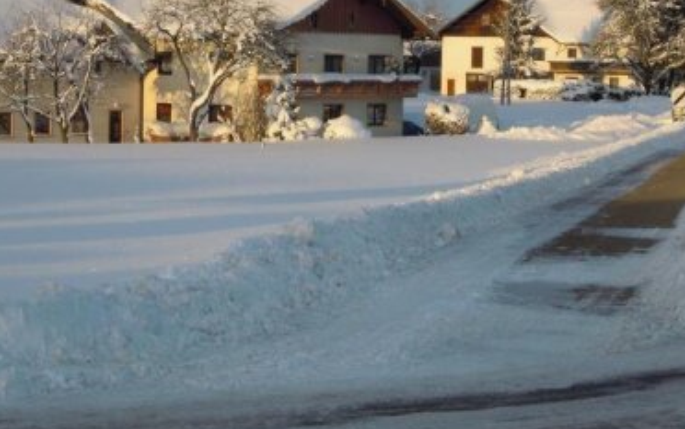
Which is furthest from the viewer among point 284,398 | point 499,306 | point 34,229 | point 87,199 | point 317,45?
point 317,45

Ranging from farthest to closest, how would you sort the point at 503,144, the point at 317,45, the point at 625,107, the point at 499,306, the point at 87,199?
the point at 625,107 > the point at 317,45 > the point at 503,144 > the point at 87,199 > the point at 499,306

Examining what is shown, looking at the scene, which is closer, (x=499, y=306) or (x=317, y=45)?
(x=499, y=306)

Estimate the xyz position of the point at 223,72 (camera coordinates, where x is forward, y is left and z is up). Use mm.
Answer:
(42651, 4419, 5275)

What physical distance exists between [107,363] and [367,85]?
42.7m

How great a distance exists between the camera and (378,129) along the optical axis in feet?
169

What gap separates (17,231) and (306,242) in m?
4.27

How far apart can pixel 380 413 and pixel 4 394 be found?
229 centimetres

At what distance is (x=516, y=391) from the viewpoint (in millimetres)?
7463

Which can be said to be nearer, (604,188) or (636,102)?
(604,188)

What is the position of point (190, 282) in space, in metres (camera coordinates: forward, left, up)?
(9.65, 1.27, -0.57)

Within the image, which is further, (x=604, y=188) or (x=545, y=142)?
(x=545, y=142)

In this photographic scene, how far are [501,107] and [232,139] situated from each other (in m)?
25.6

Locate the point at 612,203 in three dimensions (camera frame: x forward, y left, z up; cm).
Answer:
(1850, -433, 18)

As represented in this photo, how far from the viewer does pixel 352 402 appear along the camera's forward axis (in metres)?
7.09

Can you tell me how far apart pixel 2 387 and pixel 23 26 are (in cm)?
3744

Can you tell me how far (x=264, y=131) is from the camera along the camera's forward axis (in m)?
41.8

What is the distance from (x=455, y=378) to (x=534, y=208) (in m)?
10.1

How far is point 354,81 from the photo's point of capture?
49.2 m

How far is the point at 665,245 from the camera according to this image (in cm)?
1378

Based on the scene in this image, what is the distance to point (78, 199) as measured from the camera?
18.2 meters

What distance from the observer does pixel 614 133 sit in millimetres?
42404

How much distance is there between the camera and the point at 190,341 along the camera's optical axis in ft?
28.0
